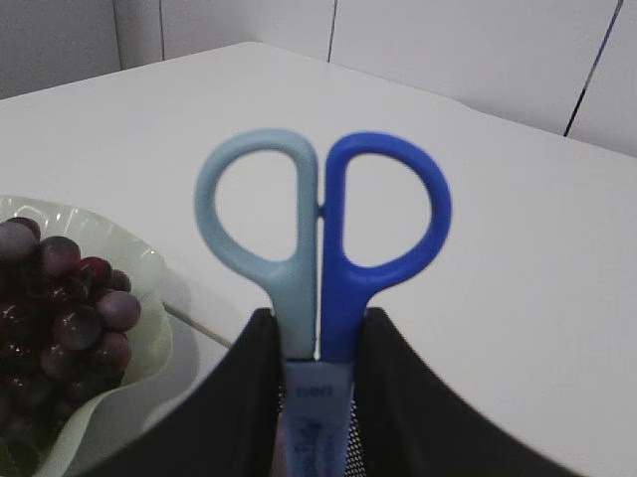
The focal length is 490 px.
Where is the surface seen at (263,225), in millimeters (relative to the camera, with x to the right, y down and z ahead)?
(-50, 5, 425)

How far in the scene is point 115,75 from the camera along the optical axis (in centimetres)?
69.2

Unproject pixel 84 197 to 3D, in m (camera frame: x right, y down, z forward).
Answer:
(-0.208, -0.020, 0.432)

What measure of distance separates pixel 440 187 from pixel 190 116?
54.1cm

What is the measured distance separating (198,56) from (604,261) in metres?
0.655

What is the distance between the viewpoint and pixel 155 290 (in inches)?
10.66

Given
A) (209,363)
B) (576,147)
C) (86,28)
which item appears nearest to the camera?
(209,363)

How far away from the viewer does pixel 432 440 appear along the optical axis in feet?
0.218

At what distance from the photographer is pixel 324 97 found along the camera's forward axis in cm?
70.1

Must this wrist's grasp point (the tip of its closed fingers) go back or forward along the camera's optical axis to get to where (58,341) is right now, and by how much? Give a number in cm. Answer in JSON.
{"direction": "forward", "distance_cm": 7.9}

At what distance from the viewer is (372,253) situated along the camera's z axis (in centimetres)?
40.7

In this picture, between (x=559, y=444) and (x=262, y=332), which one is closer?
(x=262, y=332)

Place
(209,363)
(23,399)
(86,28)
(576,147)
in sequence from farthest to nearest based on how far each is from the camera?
(86,28)
(576,147)
(209,363)
(23,399)

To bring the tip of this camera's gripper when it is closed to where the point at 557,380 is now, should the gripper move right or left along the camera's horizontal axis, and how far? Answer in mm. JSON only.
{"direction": "right", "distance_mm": 153}

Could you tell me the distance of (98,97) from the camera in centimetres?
61.5

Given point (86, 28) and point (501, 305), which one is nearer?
point (501, 305)

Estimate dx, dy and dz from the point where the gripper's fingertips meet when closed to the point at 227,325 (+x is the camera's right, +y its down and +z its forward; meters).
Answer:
(-0.061, 0.045, 0.204)

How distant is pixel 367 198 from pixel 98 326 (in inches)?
12.50

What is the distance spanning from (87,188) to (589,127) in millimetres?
632

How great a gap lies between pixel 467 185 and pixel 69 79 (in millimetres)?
929

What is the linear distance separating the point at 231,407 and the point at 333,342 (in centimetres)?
3.8

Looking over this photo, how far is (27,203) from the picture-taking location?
0.322 m

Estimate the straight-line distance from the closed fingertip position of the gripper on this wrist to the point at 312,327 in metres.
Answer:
0.012

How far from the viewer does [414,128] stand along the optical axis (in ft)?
2.104

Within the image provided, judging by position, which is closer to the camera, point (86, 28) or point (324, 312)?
point (324, 312)

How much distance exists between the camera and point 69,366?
0.206 metres

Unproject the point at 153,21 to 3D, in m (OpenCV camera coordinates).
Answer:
(-0.354, -0.423, 1.046)
